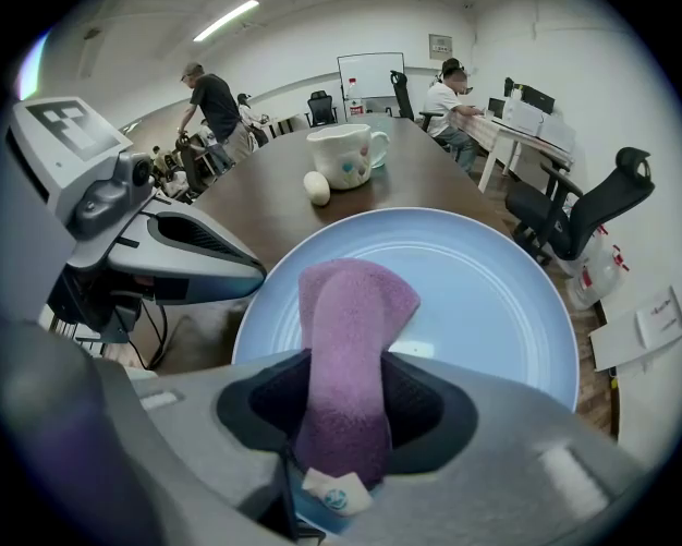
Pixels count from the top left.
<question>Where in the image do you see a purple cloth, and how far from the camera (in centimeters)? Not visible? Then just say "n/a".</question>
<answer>(346, 323), 9 cm</answer>
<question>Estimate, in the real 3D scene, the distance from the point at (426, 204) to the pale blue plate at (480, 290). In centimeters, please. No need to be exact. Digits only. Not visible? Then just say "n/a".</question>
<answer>14</answer>
